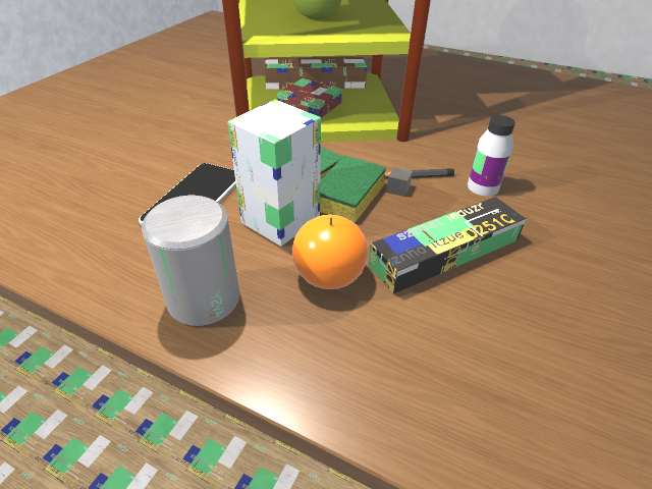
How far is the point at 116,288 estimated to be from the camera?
0.486 metres

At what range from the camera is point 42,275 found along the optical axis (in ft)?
1.636

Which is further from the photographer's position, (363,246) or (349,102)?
(349,102)

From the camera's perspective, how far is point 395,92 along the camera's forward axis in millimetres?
870

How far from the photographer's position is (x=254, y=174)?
0.498 metres

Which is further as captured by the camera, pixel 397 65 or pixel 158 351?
pixel 397 65

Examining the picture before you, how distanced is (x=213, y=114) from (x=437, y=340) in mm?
557

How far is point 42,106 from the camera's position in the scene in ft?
2.624

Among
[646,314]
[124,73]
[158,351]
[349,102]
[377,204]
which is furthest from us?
[124,73]

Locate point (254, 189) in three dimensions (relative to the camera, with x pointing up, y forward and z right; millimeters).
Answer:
(61, 514, -81)

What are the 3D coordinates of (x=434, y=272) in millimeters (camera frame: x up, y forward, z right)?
(-31, 502, 119)

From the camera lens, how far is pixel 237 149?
0.493 m

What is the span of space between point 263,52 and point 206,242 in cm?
35.2

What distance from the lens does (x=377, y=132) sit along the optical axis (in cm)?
72.5

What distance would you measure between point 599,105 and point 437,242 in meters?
0.575

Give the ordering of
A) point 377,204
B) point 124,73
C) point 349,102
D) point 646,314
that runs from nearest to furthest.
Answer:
point 646,314
point 377,204
point 349,102
point 124,73

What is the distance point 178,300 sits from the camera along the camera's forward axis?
0.424 meters

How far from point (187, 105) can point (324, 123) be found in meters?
0.261

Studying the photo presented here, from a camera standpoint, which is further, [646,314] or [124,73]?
[124,73]

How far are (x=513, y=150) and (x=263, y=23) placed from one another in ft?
1.408

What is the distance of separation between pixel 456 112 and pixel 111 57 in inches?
28.66

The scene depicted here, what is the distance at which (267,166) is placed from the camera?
0.475 m

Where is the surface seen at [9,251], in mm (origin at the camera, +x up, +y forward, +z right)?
(-8, 526, -364)
